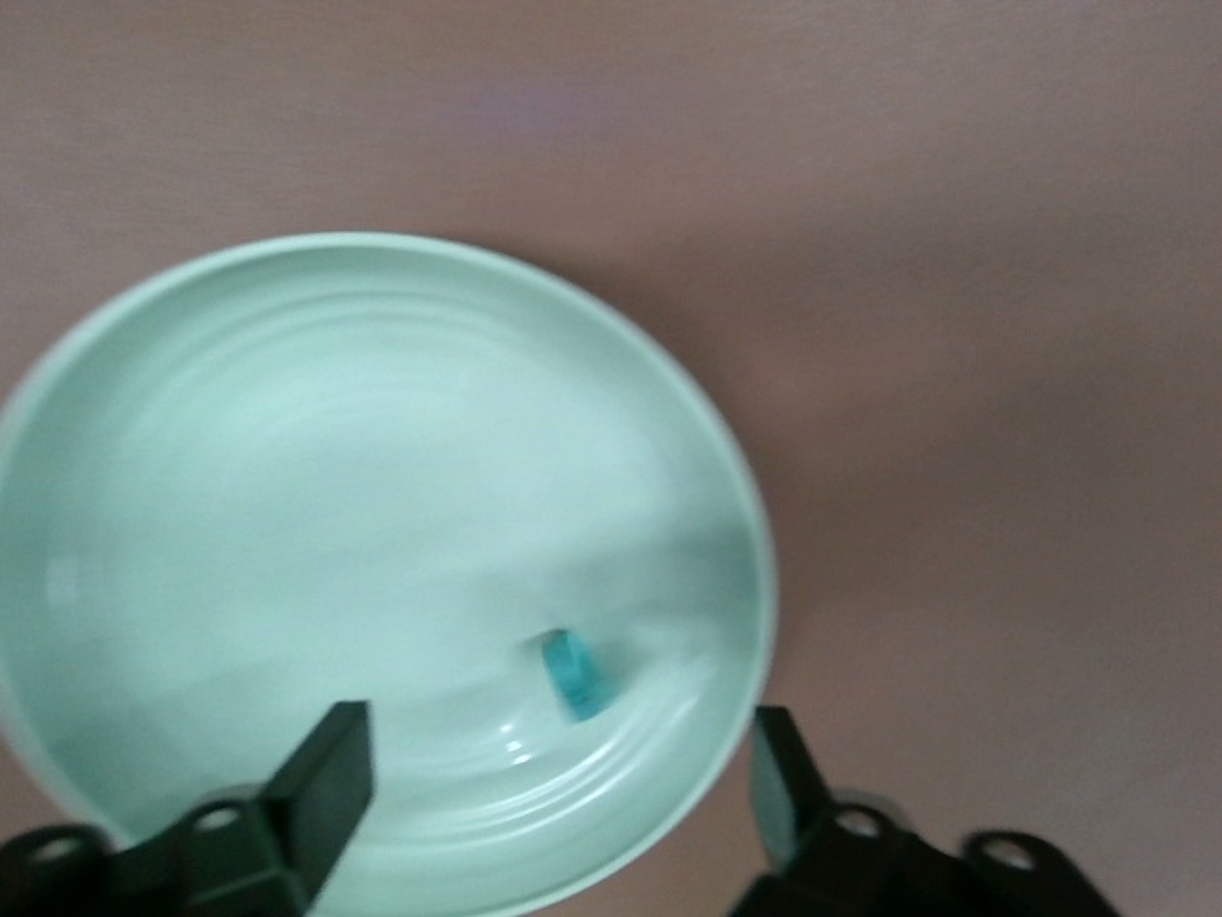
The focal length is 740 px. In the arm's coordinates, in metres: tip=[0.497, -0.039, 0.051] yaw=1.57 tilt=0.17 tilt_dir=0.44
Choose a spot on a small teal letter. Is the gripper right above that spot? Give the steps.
Small teal letter: pixel (571, 675)
Going straight down, the gripper lands at: (562, 618)
Gap right in the picture ≈ 0.002 m
Gap up in the picture ≈ -0.015 m
Picture right, in the arm's axes = (cos(yaw), sin(yaw)) = (cos(1.57), sin(1.57)) = (0.001, 1.000)
Picture up, in the arm's axes = (-sin(yaw), cos(yaw)) = (-1.000, 0.001)
Move = gap right · picture right + gap up · picture up = 0.002 · (0.001, 1.000) + (-0.015) · (-1.000, 0.001) = (0.015, 0.002) m
Target = tip + move = (0.497, -0.039) + (0.015, 0.002) = (0.512, -0.037) m
Length of the move = √(0.015² + 0.002²) = 0.015 m
Lined up (within 0.02 m)? 0.015 < 0.02, so yes
